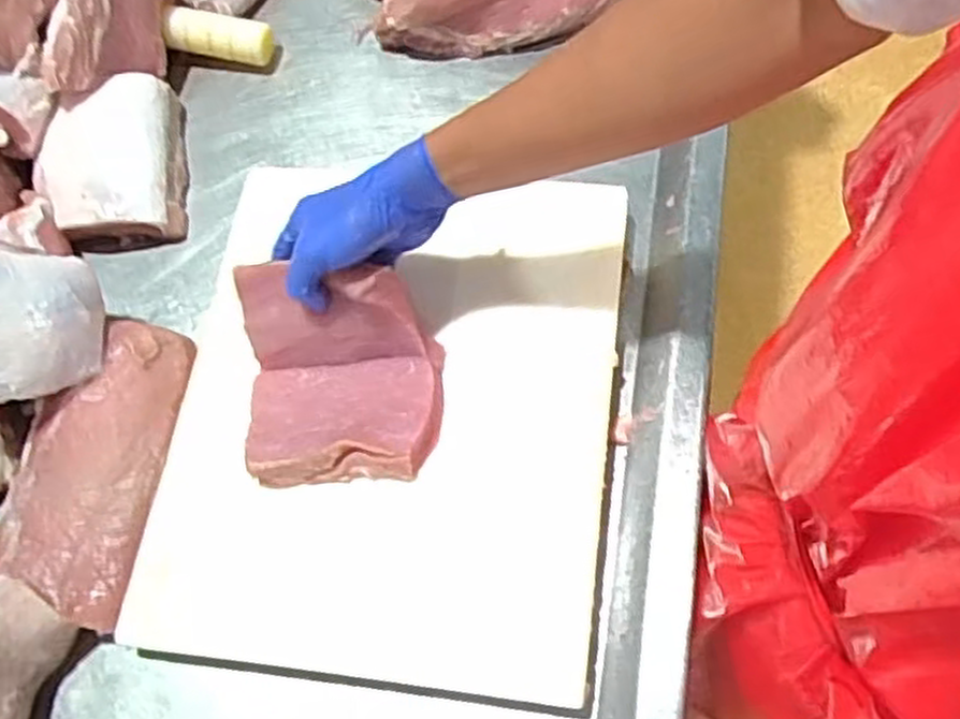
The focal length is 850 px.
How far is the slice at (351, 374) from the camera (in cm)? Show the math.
Edges: (285, 262), (285, 488)
Real span ≈ 15.0 cm
Apparent span = 488 - 262 = 226 px
Distance from the camera = focal length × real span / apparent span = 850 × 15.0 / 226 = 56.4 cm
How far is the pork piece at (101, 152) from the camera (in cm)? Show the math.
Edges: (113, 76), (112, 252)
Real span ≈ 14.6 cm
Apparent span = √((113 - 112)² + (252 - 76)²) = 176 px
Distance from the camera = focal length × real span / apparent span = 850 × 14.6 / 176 = 70.5 cm
